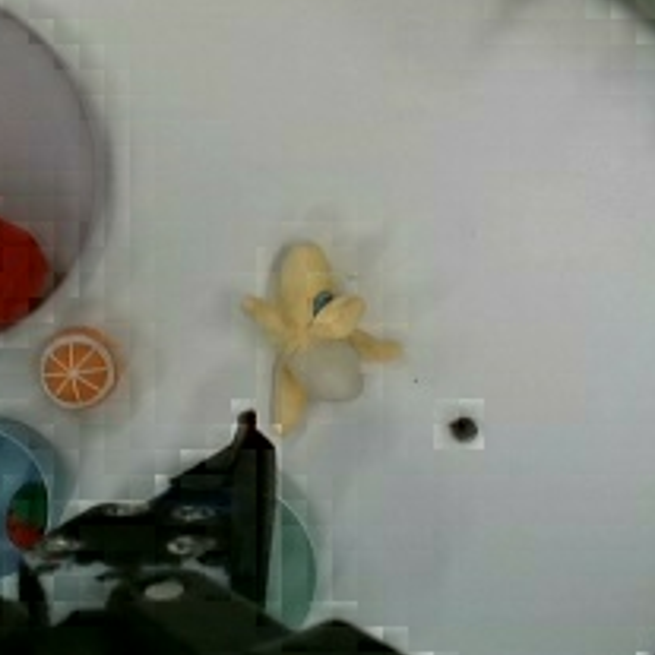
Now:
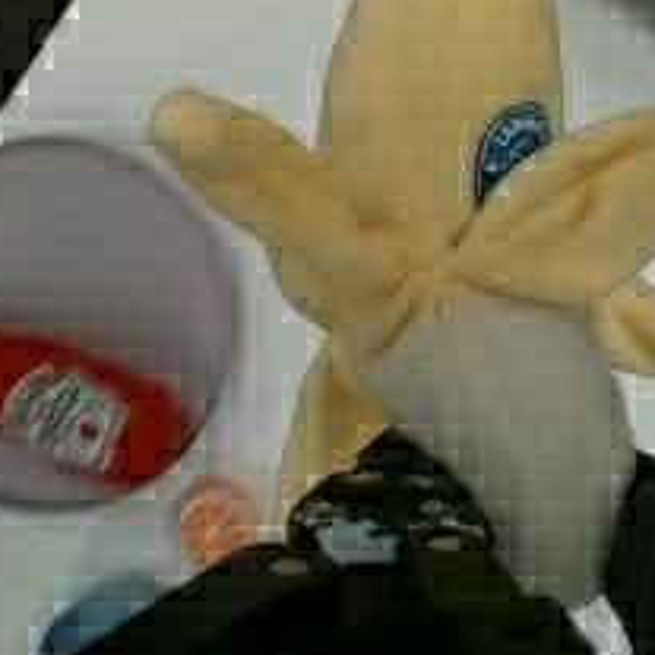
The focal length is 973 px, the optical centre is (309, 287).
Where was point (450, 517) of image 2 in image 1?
on the gripper
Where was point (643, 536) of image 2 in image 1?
on the gripper
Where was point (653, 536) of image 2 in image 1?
on the gripper
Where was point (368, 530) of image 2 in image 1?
on the gripper
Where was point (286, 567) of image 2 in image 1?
on the gripper
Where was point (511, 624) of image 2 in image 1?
on the gripper
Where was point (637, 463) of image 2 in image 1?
on the gripper
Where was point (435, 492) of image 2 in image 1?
on the gripper
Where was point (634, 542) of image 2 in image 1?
on the gripper
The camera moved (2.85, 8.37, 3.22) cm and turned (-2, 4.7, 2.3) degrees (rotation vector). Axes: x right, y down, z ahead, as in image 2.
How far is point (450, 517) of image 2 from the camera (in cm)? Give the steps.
Match in image 1: it moves with the camera, so can't triangulate
Depth by eye ~ 12.3 cm
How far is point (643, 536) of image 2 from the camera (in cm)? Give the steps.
Match in image 1: it moves with the camera, so can't triangulate
Depth by eye ~ 14.2 cm
